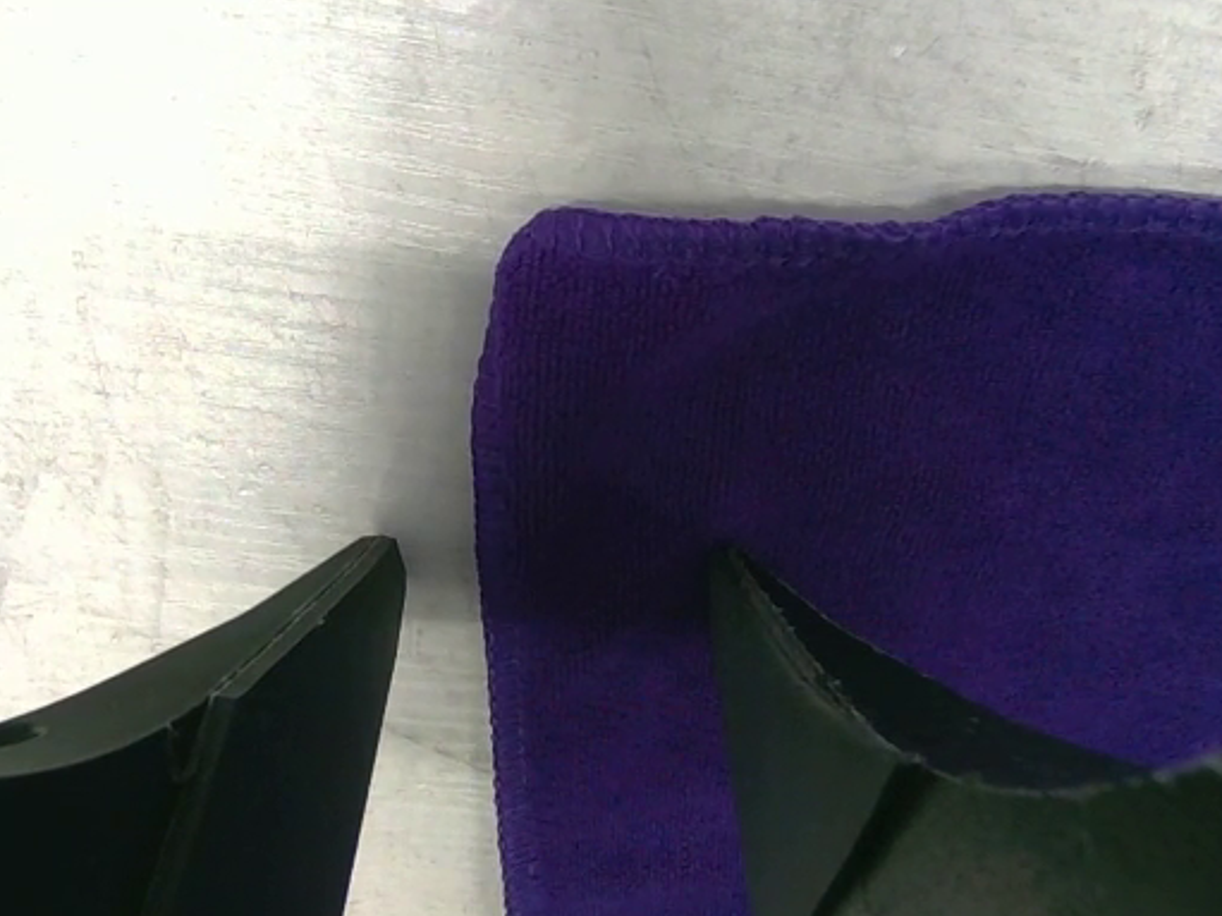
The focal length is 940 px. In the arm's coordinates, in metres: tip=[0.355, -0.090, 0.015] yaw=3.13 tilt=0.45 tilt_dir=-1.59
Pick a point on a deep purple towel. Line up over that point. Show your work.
Deep purple towel: pixel (1031, 434)
Where the gripper would land: (552, 563)
Error right in the image: about 0.072 m
Error up in the image: about 0.023 m
Image right, in the arm's axes = (cos(yaw), sin(yaw)) = (cos(3.13), sin(3.13)) = (-1.000, 0.012)
Image up, in the arm's axes = (-sin(yaw), cos(yaw)) = (-0.012, -1.000)
Move = error right * image right + error up * image up = 0.072 * (-1.000, 0.012) + 0.023 * (-0.012, -1.000) = (-0.072, -0.022) m
Target = tip + move = (0.355, -0.090) + (-0.072, -0.022) = (0.283, -0.112) m
Distance to move = sqrt((-0.072)^2 + (-0.022)^2) = 0.075 m
Lined up before the move (within 0.02 m)? 0.075 >= 0.02, so no
